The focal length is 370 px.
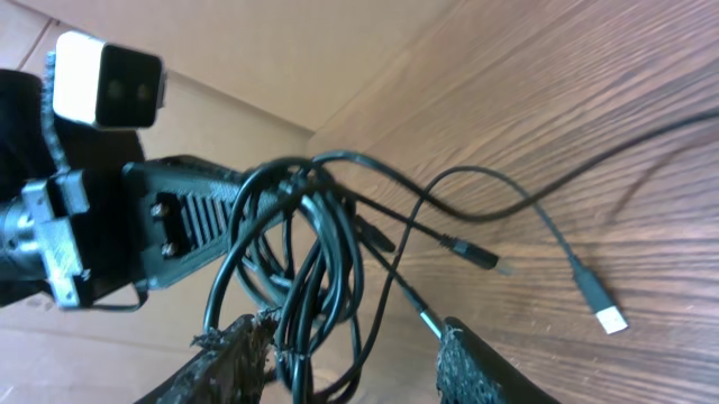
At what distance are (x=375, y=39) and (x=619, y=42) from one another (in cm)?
42.6

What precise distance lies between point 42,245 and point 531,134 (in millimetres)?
350

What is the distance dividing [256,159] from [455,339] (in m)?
0.969

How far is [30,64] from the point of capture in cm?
80.1

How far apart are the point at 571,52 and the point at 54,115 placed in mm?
370

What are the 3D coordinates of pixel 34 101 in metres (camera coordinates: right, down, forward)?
(-0.190, -0.058, 0.213)

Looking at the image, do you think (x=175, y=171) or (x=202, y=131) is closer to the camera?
(x=175, y=171)

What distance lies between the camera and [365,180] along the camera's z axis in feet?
2.015

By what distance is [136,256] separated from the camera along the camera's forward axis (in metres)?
0.184

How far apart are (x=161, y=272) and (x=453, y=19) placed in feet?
1.645

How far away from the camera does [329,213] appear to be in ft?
0.449

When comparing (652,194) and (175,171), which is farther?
(652,194)

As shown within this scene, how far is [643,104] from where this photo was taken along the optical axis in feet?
0.811

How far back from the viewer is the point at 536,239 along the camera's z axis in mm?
291

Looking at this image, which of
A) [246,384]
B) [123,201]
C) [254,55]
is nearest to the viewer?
[246,384]

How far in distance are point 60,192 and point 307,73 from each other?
2.159ft

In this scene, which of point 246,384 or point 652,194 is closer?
point 246,384

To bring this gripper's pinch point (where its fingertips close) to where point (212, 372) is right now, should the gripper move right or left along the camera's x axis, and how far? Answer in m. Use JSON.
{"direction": "left", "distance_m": 0.025}

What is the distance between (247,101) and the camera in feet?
3.018

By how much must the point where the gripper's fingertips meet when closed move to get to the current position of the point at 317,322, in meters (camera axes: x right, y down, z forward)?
(-0.015, 0.013, 0.049)

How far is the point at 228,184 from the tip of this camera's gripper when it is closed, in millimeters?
113

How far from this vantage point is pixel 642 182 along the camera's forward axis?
23.4cm

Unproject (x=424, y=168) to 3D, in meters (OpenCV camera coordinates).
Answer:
(0.087, -0.041, 0.469)

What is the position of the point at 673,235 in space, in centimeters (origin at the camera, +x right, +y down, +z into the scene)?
(18.5, 2.0, 21.1)

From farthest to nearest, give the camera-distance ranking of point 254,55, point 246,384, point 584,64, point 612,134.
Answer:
point 254,55 → point 584,64 → point 612,134 → point 246,384

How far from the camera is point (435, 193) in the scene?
43.1 cm

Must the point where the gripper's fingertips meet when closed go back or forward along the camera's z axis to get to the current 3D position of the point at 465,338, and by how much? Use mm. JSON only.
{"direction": "back", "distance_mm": 18}
